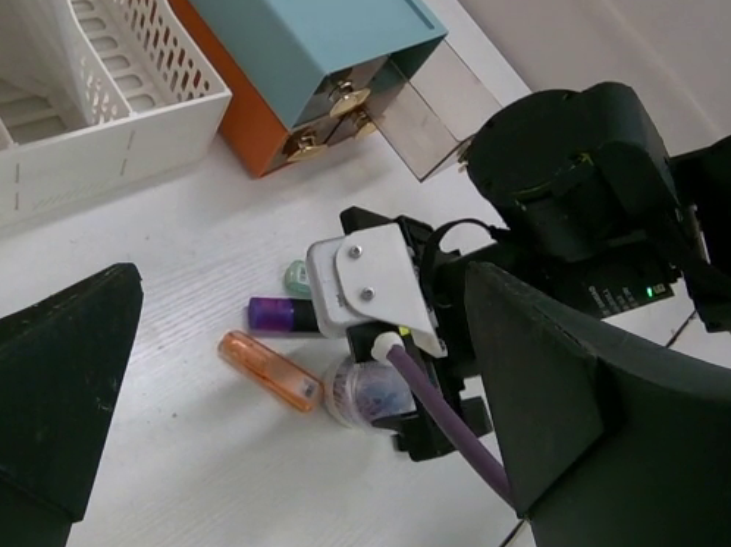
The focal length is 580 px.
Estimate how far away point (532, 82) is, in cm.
81.1
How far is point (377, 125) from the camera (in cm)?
56.0
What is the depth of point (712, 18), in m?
0.636
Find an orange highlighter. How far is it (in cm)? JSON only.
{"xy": [253, 358], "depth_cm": 42.5}
